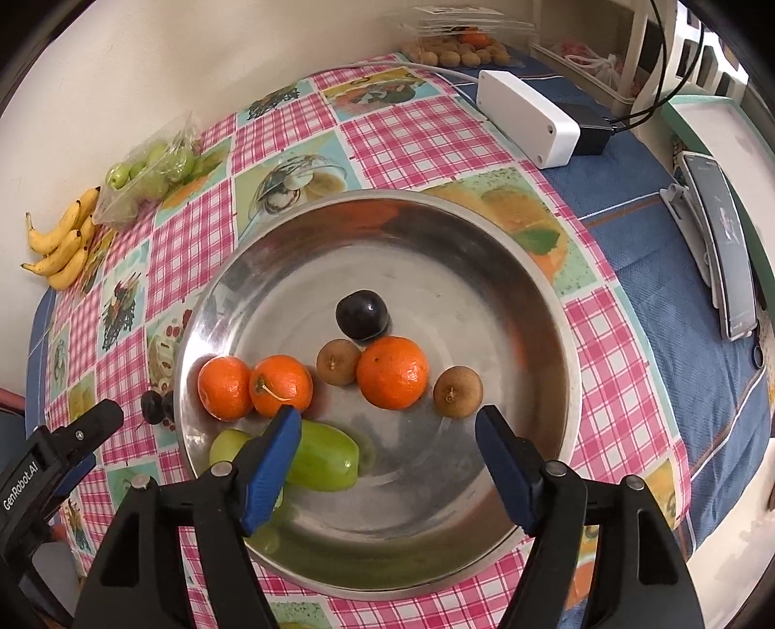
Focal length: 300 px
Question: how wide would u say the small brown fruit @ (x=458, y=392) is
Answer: 2.5cm

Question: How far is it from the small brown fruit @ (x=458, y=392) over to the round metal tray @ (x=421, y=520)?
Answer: 7.8cm

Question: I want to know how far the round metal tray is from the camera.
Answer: 14.1cm

